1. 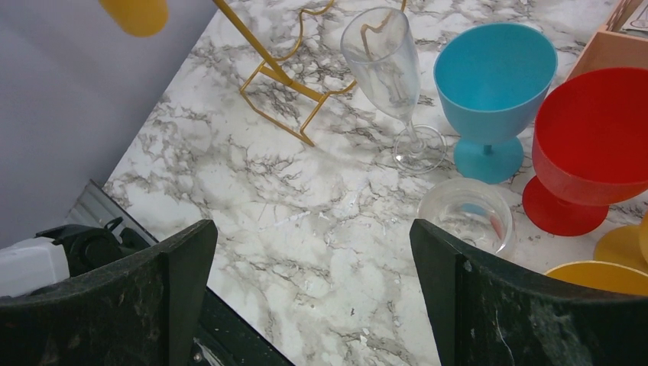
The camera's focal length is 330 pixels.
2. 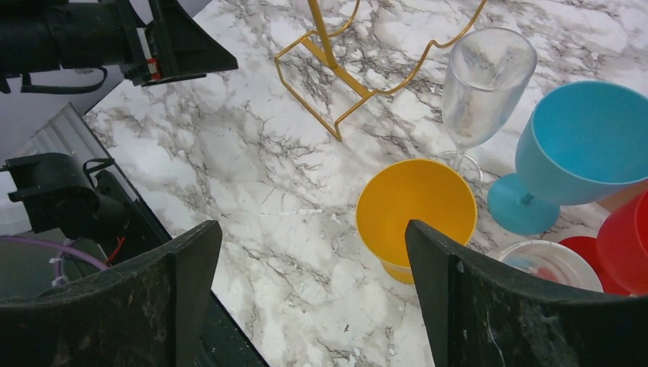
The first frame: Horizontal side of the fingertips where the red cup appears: right
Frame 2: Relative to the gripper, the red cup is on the right.
